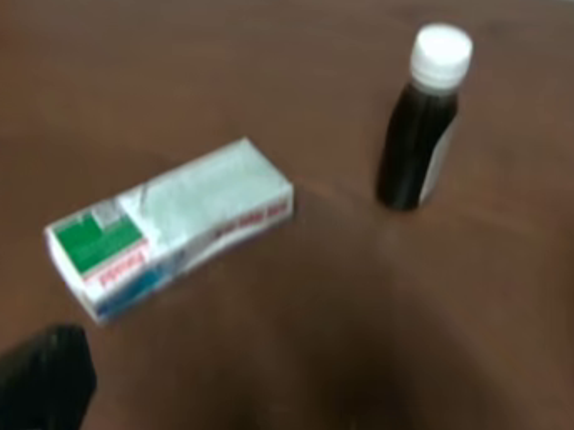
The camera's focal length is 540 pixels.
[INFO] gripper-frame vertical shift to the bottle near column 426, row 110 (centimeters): down by 3.2
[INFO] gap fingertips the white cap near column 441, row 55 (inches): 7.8
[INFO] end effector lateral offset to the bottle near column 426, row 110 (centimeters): right by 4.8
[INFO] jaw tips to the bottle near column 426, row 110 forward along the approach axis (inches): 7.8
